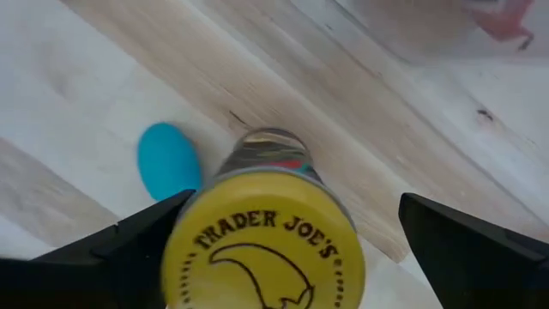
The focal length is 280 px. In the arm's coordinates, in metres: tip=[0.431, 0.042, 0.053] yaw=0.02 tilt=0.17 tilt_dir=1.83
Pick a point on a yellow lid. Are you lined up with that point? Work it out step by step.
Yellow lid: pixel (263, 252)
Going straight down, the gripper lands at: (301, 203)
Offset right in the image ≈ -0.011 m
Offset up in the image ≈ 0.006 m (measured in the arm's xy plane; from this camera angle, the point appears below the landing spot)
Image right, in the arm's axes = (cos(yaw), sin(yaw)) = (cos(0.02), sin(0.02)) = (1.000, 0.020)
Image up, in the arm's axes = (-sin(yaw), cos(yaw)) = (-0.020, 1.000)
Move = offset right * image right + offset up * image up = -0.011 * (1.000, 0.020) + 0.006 * (-0.020, 1.000) = (-0.011, 0.006) m
New position = tip + move = (0.431, 0.042) + (-0.011, 0.006) = (0.420, 0.048) m
Distance to move = sqrt((-0.011)^2 + 0.006^2) = 0.013 m
Lined up (within 0.02 m)? 0.013 < 0.02, so yes
